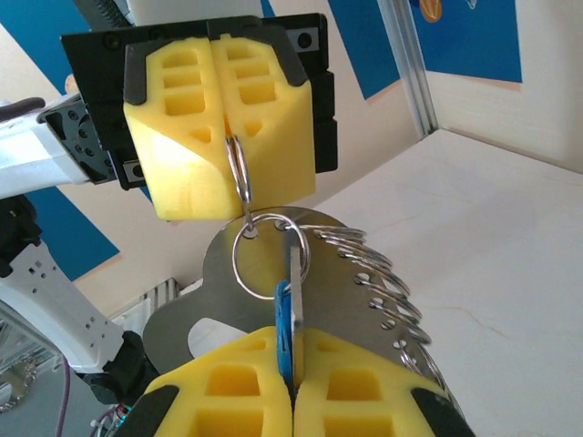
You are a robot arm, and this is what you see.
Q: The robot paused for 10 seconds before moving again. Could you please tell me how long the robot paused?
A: 10 seconds
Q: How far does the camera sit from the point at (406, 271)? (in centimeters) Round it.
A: 56
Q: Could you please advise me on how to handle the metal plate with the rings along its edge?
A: Hold it steady by its flat body so the rings don't snag or get bent.
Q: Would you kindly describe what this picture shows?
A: Two robot grippers with yellow fingers are working at a metal plate with a row of rings along its edge, above a pale surface.
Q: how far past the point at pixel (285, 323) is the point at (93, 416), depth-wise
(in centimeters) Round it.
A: 55
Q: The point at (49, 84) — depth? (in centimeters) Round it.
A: 62
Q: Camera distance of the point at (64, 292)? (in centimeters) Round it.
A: 44
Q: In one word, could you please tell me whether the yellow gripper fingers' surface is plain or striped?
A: Plain
